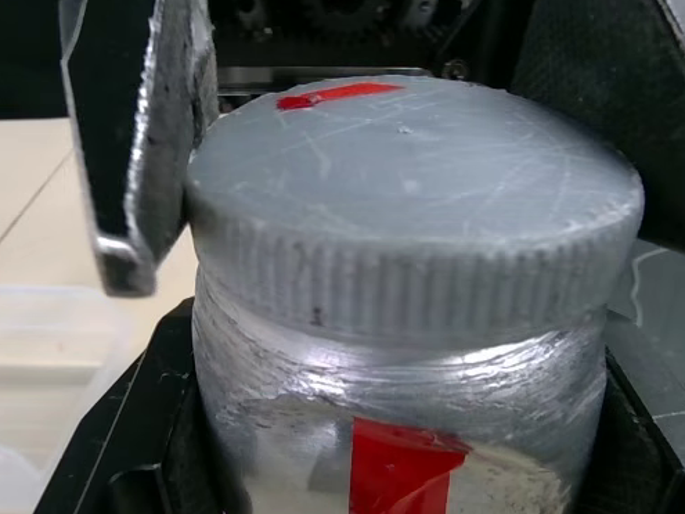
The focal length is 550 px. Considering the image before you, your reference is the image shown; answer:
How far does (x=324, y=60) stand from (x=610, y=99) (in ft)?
0.187

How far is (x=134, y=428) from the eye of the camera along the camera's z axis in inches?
2.37

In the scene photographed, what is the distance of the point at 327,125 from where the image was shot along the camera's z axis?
6.5 centimetres

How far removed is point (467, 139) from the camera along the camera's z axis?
0.063 meters

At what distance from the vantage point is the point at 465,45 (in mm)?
105

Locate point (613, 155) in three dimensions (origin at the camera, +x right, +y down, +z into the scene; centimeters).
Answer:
(3.0, -1.1, 6.1)

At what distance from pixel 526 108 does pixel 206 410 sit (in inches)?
2.16

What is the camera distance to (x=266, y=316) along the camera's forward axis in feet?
0.181

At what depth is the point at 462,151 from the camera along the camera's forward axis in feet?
0.199

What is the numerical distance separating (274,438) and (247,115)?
1.53 inches

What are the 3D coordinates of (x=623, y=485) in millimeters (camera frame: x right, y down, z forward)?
(33, 27, 64)

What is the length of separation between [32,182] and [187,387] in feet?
1.595

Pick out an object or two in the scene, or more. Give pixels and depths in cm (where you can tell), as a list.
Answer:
- grey lid (413, 202)
- silver-grey jar (299, 439): 5.9 cm

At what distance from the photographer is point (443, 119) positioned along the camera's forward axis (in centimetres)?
6.6

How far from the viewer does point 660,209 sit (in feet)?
0.199
